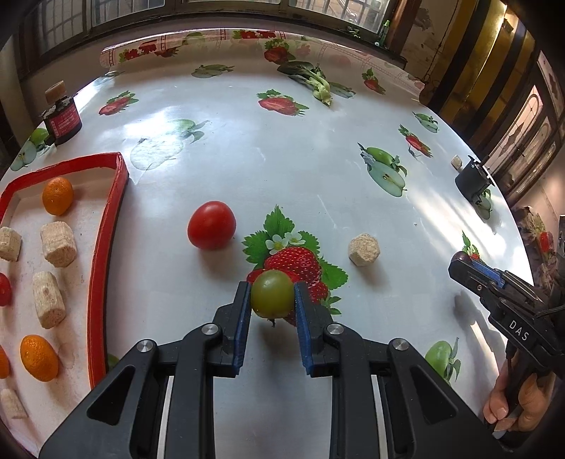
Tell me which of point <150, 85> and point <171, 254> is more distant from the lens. Point <150, 85>.
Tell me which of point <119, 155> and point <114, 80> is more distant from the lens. Point <114, 80>.
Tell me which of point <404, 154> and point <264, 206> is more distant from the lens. Point <404, 154>.
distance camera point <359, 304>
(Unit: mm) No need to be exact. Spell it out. One hundred forty-eight millimetres.
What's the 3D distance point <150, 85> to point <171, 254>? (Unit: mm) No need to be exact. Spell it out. Three hundred fifty millimetres.
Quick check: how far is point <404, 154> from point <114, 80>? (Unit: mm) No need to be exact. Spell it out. Six hundred one millimetres.
